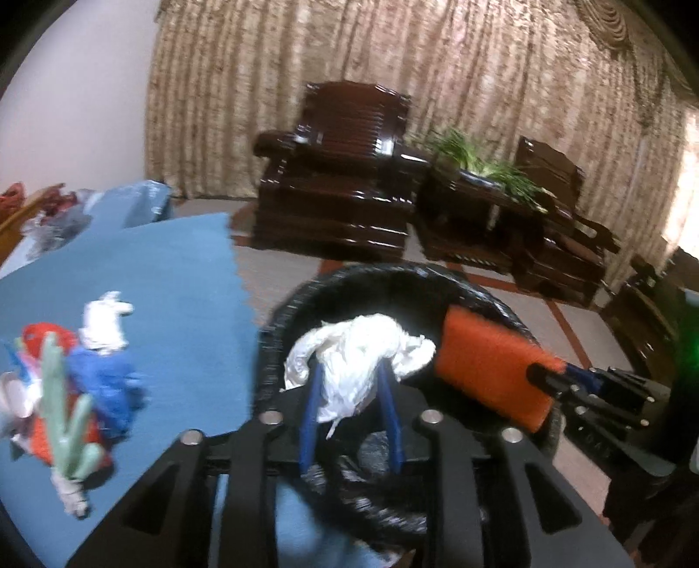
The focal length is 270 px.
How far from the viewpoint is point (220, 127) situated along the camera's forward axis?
1625 millimetres

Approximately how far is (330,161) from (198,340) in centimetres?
158.6

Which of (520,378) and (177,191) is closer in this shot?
(520,378)

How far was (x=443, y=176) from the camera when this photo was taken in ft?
4.503

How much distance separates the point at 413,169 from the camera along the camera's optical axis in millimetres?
1079

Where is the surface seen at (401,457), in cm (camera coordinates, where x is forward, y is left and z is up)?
(6.4, -1.4, -4.4)

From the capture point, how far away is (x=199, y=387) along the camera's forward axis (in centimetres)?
22.0

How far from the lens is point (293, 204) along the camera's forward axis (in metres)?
1.218

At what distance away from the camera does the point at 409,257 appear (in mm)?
1526

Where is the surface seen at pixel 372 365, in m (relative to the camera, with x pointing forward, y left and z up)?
(0.117, -0.010, -0.031)

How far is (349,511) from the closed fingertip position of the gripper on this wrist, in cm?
11.2

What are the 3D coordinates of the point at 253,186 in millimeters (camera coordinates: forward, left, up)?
(1957, 788, 903)

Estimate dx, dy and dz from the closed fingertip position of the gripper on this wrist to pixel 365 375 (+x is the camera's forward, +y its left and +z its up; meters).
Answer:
(-0.015, -0.007, 0.000)

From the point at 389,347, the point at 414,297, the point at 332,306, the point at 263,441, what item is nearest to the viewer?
the point at 263,441

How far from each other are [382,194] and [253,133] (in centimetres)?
125.0

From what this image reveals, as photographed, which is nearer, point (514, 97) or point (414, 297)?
point (414, 297)

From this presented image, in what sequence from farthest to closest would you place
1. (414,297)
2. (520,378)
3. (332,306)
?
1. (414,297)
2. (332,306)
3. (520,378)

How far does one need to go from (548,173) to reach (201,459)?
91.47 inches

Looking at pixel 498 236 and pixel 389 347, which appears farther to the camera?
pixel 498 236

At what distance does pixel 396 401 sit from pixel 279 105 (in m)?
2.143

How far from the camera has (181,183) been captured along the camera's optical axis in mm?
1855

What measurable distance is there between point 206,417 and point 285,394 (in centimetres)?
16.3

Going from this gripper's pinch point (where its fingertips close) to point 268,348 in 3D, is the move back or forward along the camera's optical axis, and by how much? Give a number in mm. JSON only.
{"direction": "forward", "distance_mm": 106}

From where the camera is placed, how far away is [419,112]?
1.523 metres

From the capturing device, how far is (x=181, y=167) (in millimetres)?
1773

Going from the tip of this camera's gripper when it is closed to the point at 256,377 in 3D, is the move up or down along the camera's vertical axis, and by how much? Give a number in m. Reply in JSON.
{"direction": "down", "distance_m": 0.034}

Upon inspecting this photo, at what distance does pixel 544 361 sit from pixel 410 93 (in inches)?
77.67
